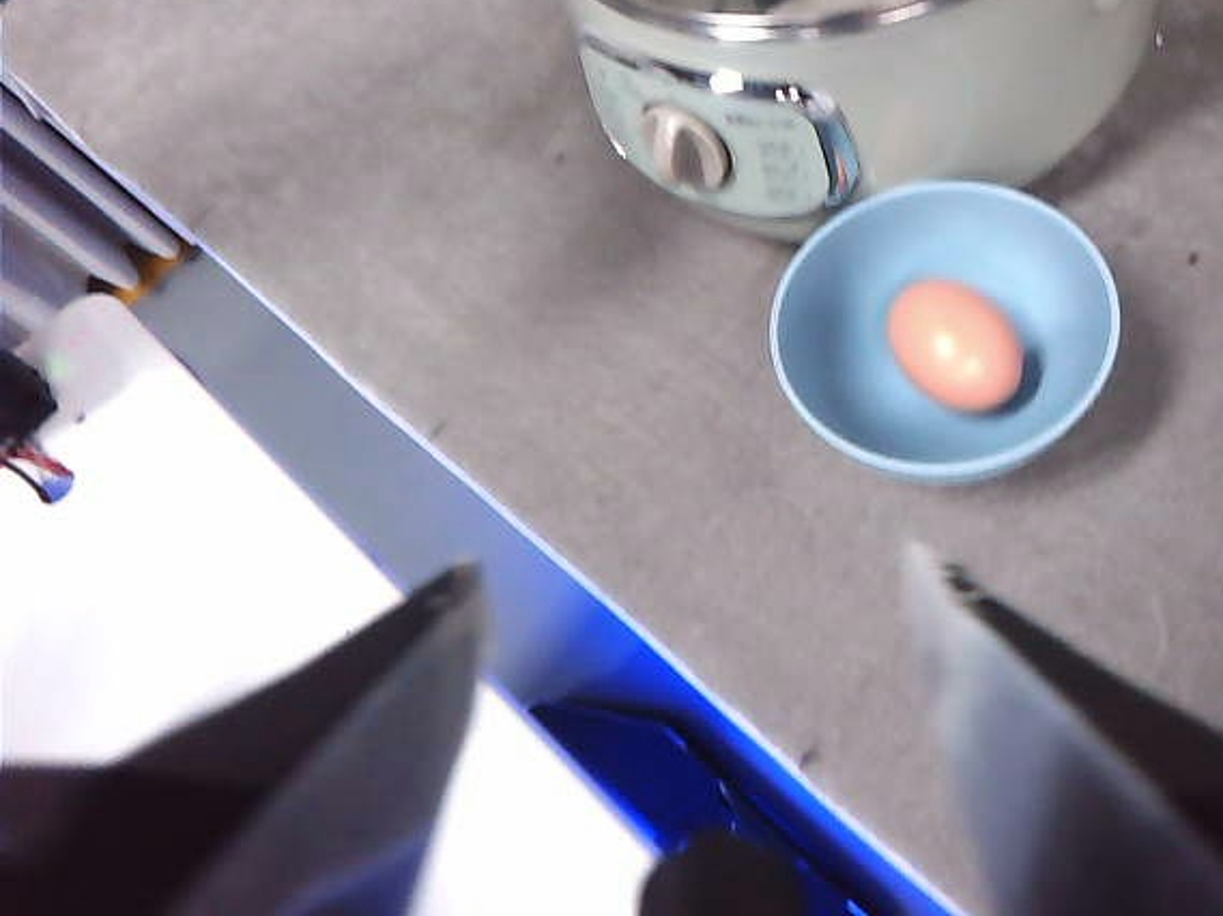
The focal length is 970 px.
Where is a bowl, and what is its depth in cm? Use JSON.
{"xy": [996, 239], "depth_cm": 37.3}
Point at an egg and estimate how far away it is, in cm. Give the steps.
Pixel: (957, 347)
Edges: (902, 290), (1010, 398)
Apparent size = sqrt((1010 - 902)**2 + (398 - 290)**2) = 153 px
True size ~ 5.8 cm
Distance from the camera = focal length * true size / apparent size = 970 * 5.8 / 153 = 36.8 cm
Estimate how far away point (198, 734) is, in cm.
8.4
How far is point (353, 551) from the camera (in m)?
0.425
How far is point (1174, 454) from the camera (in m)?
0.358
